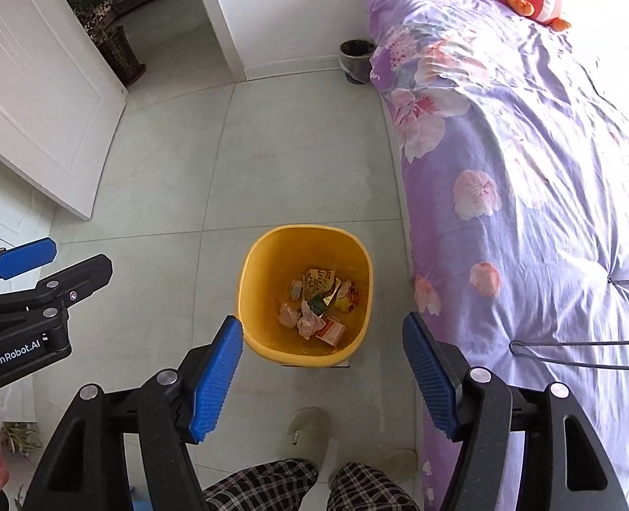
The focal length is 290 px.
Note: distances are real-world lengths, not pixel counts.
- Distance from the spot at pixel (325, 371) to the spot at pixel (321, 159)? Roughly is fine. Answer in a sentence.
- The distance of the spot at pixel (321, 159) from the spot at pixel (325, 371) is about 0.69 m.
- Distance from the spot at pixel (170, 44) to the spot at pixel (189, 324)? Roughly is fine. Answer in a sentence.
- The distance of the spot at pixel (189, 324) from the spot at pixel (170, 44) is about 1.99 m.
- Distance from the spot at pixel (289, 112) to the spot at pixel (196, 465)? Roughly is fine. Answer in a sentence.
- The distance of the spot at pixel (196, 465) from the spot at pixel (289, 112) is about 1.34 m.
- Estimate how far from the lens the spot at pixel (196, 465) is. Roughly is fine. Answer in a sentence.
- The estimated depth of the spot at pixel (196, 465) from the camera is 0.70 m.
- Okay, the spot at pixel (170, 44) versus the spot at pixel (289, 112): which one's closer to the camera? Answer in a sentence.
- Weighing the spot at pixel (170, 44) against the spot at pixel (289, 112) for camera distance, the nearer is the spot at pixel (289, 112).
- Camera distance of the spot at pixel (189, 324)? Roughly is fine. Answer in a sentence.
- From the lens, the spot at pixel (189, 324) is about 0.85 m away.
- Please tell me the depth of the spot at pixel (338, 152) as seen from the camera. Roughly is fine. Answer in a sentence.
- Relative to the camera, the spot at pixel (338, 152) sits at a depth of 0.99 m.
